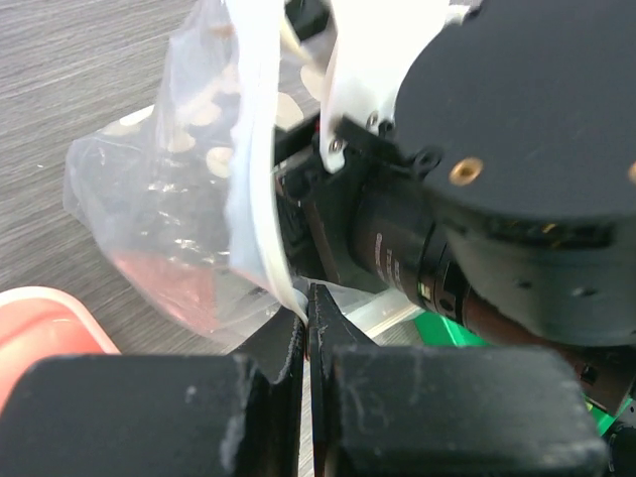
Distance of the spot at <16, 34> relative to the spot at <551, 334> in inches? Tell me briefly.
approx 14.7 inches
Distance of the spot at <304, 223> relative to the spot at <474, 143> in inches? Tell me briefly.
approx 3.9 inches
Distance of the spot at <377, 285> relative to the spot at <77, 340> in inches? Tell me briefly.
approx 8.1 inches
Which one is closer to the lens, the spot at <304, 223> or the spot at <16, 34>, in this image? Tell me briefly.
Pretty sure it's the spot at <304, 223>.
